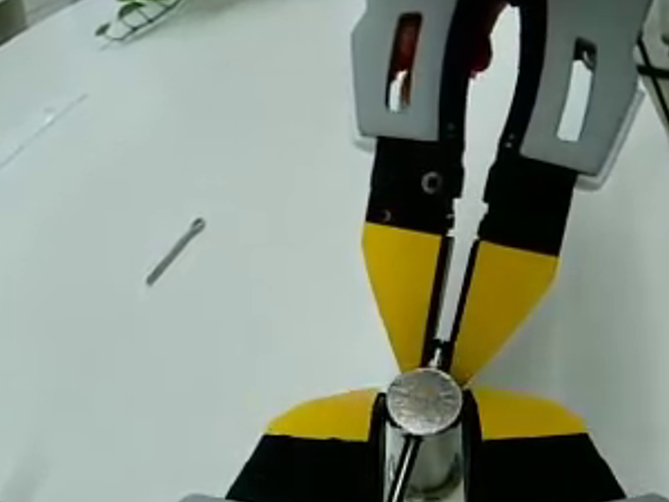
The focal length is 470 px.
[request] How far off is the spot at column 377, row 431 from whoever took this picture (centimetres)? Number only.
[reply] 10
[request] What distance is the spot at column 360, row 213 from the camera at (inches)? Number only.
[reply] 10
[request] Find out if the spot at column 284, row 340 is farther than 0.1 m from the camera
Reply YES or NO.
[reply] YES
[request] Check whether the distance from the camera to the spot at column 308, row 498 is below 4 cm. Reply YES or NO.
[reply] NO
